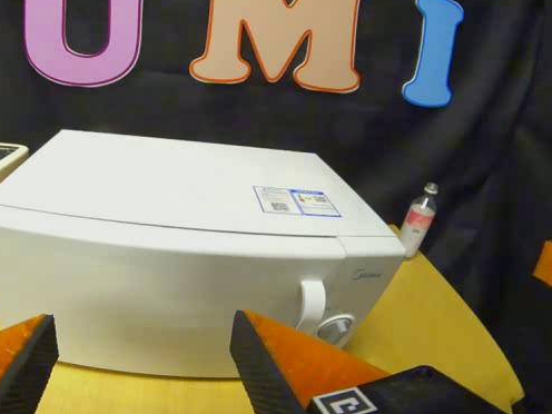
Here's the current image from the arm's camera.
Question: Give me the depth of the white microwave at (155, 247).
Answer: 25.6 cm.

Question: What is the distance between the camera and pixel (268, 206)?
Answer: 34.5 cm.

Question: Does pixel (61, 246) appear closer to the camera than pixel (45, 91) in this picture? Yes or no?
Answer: Yes.

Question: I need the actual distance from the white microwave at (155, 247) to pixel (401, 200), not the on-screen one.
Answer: 71.2 cm.

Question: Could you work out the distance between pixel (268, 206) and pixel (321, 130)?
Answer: 44.2 cm.

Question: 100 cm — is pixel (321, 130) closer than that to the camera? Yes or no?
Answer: Yes.

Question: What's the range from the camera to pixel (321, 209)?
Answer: 36.2 cm.

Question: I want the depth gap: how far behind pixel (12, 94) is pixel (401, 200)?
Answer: 27.5 cm.

